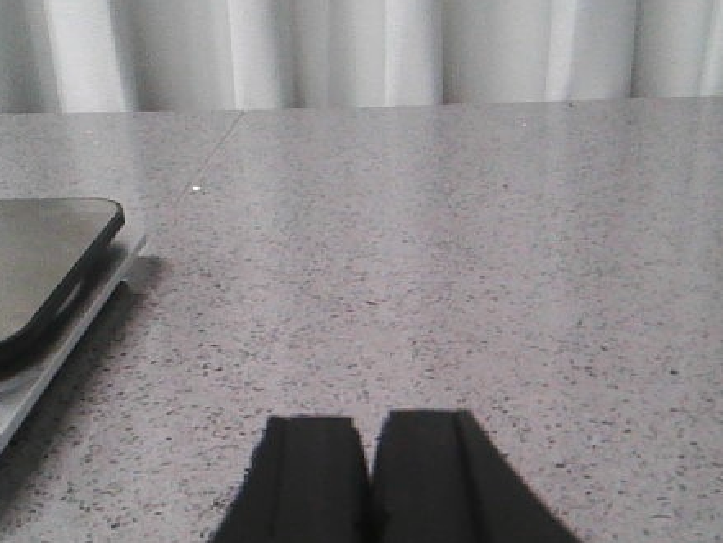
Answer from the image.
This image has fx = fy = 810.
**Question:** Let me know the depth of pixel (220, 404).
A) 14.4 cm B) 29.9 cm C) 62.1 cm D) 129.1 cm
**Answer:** B

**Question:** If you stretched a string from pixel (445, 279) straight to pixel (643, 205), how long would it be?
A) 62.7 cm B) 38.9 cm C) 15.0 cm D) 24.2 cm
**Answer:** C

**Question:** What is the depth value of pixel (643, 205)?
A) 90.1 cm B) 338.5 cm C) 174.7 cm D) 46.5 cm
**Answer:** D

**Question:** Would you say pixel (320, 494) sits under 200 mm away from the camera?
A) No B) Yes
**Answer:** B

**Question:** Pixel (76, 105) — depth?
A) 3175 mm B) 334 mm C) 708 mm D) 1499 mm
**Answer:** C

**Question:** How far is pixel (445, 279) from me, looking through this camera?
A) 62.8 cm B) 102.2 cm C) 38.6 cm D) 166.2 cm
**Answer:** C

